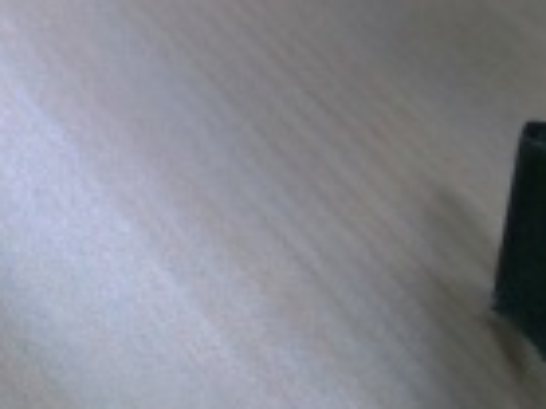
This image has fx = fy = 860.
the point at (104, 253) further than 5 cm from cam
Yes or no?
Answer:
Yes
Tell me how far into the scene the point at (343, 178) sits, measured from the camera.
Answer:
It's 11.4 cm away.
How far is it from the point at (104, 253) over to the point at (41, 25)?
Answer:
Roughly 3.5 cm in a straight line.
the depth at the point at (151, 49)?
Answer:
Approximately 11.7 cm.
